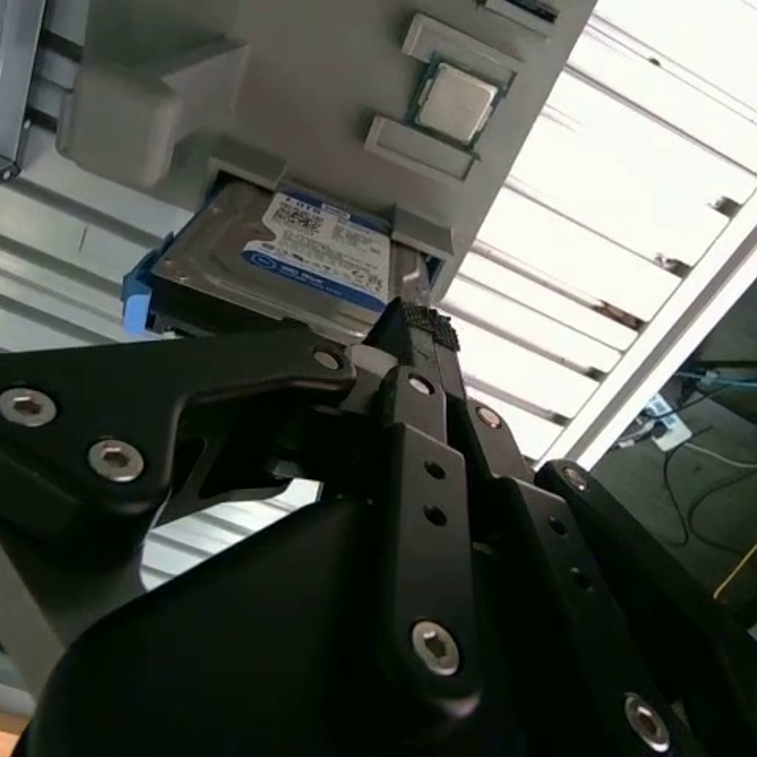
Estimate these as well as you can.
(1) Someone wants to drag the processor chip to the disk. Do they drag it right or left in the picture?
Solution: left
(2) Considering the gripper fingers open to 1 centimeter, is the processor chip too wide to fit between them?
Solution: yes
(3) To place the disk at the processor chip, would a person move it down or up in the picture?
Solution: up
